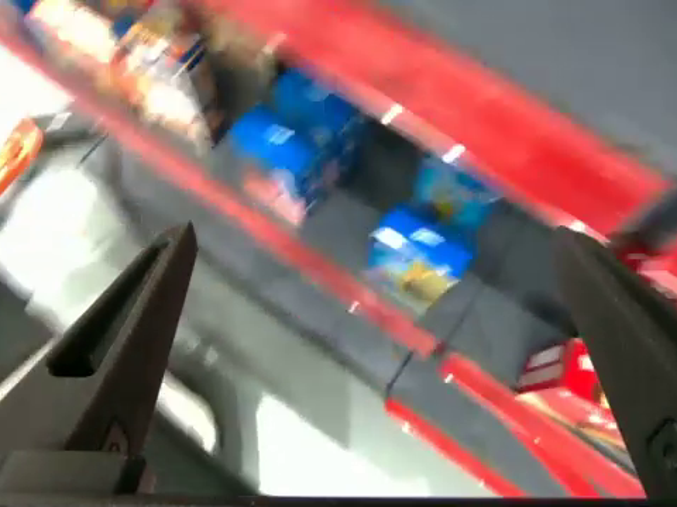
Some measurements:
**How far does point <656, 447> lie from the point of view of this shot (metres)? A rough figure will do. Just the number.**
0.08

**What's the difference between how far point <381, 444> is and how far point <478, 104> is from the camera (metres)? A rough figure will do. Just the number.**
0.77

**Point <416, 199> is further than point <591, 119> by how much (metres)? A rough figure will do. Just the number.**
0.34

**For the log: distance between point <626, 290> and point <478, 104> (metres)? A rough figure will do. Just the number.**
0.13

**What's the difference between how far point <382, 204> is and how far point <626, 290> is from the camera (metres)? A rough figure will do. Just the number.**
0.47

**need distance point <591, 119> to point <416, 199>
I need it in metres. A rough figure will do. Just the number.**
0.34

